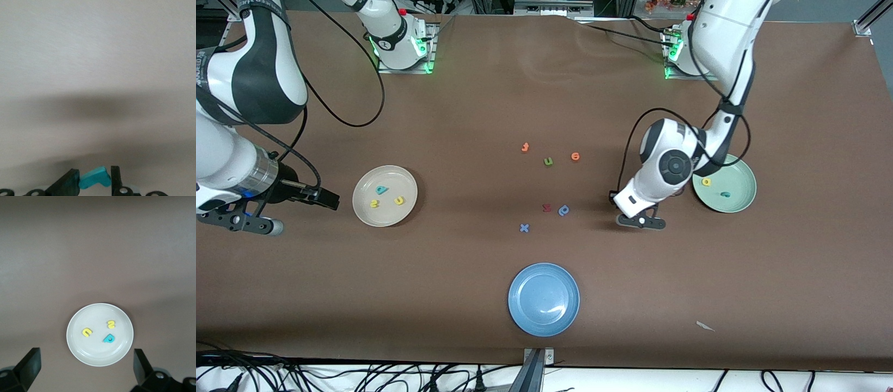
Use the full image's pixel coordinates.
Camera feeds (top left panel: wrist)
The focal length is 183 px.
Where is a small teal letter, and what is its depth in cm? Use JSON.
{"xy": [94, 177], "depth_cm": 14.0}
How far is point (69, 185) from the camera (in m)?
0.14
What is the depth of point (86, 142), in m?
0.19
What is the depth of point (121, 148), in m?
0.20
